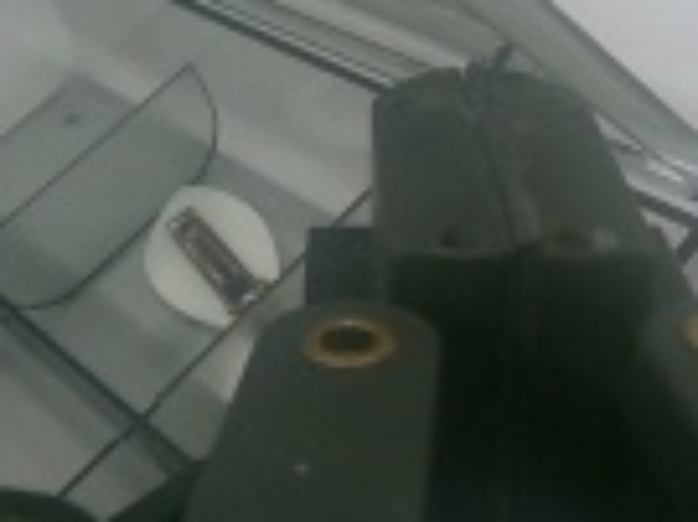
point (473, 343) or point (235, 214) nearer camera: Point (473, 343)
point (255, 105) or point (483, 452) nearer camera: Point (483, 452)
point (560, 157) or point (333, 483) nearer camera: Point (333, 483)
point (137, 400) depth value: 20.5 centimeters
